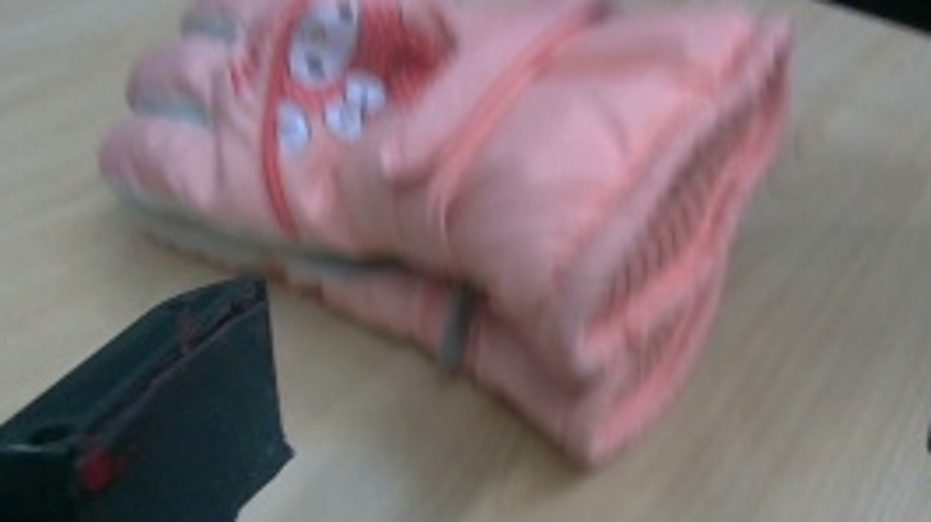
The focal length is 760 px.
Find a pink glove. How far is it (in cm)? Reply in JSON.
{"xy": [481, 162], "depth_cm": 16.7}
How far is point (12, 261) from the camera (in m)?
0.244
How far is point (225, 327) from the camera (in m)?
0.083
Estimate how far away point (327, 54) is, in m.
0.194
